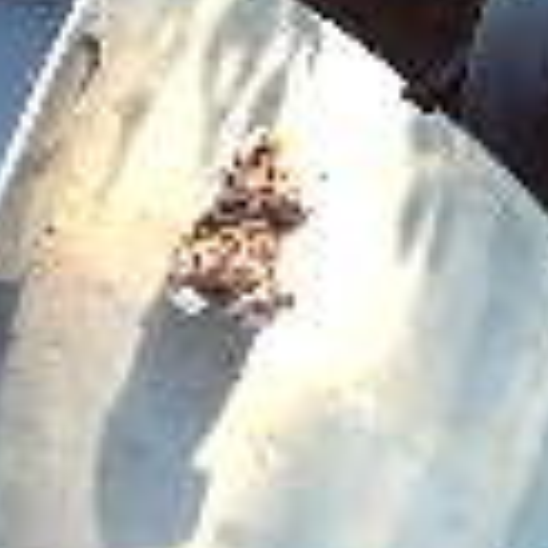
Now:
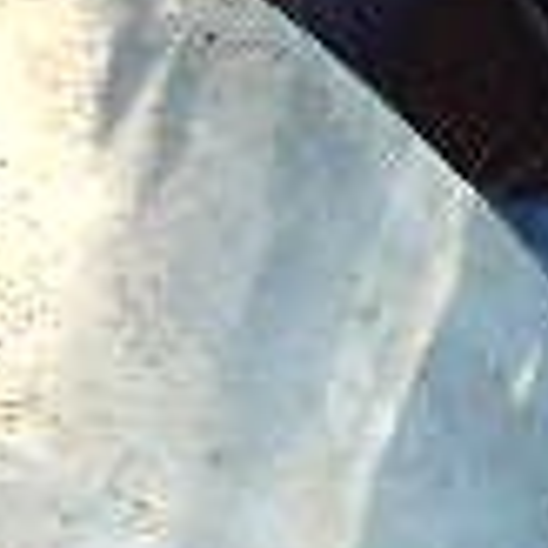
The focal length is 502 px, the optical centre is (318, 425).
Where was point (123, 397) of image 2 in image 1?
[414, 381]
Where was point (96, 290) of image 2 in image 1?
[402, 317]
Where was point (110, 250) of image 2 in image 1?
[409, 295]
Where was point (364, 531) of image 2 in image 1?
[522, 470]
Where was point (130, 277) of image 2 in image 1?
[418, 311]
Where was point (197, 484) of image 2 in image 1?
[442, 433]
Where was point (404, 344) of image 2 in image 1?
out of view
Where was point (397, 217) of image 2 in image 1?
out of view
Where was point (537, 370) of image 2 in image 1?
out of view
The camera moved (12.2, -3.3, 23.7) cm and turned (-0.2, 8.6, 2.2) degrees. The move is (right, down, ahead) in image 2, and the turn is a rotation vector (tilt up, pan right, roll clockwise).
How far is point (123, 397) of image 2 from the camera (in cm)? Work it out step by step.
Match in image 1: (414, 381)
Lens distortion: too large to triangulate
Depth ≈ 25.9 cm
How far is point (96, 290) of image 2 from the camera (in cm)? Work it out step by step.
Match in image 1: (402, 317)
Lens distortion: too large to triangulate
Depth ≈ 24.1 cm
